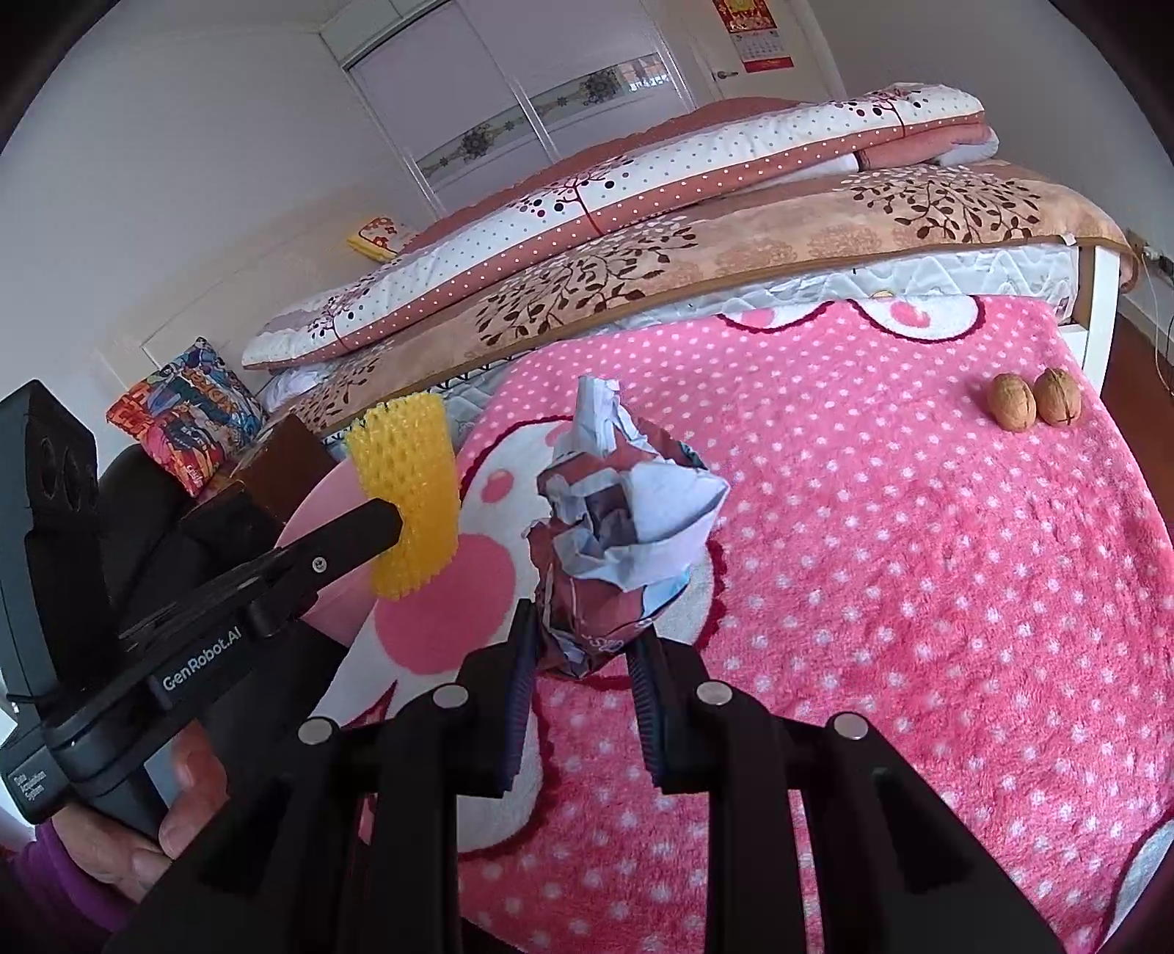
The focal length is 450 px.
Tip to tip, the paper wrapper at 633,498 measures about 64 millimetres.
The physical width of the paper wrapper at 633,498 comes out to 31 millimetres.
From the look of it, the paper wrapper at 633,498 is 83 millimetres from the camera.
